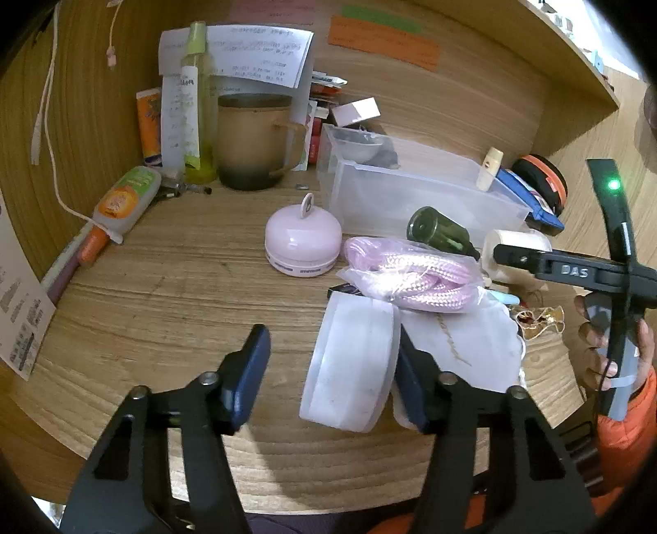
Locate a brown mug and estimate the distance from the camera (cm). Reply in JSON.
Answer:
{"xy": [259, 140], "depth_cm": 24.4}

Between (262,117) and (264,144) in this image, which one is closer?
(262,117)

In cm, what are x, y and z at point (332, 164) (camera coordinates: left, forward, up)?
(-0.3, 21.6, 9.3)

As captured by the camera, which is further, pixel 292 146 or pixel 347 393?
pixel 292 146

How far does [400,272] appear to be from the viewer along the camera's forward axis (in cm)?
12.6

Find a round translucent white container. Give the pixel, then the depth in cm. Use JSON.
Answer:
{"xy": [353, 366], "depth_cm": 8.7}

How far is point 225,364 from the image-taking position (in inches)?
3.23

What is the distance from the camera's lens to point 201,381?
71 mm

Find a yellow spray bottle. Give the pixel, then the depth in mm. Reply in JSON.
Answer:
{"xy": [197, 103], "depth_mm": 218}

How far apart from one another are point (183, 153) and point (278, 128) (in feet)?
0.473

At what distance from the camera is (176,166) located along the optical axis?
11.35 inches

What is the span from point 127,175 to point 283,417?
307 millimetres

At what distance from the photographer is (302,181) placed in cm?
33.1

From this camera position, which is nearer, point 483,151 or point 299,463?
point 299,463

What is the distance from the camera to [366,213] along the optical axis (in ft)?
0.768

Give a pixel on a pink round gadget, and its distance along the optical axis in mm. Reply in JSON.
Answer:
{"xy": [303, 242], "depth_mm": 180}

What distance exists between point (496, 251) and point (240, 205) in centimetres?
26.8

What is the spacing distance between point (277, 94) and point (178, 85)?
0.136 metres

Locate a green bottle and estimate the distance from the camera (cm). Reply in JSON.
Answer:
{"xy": [439, 230], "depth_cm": 20.7}

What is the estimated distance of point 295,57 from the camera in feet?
0.636

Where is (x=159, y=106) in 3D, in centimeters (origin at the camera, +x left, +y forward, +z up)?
(23.6, 23.8, 22.2)

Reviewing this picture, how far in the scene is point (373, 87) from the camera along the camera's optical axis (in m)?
0.367
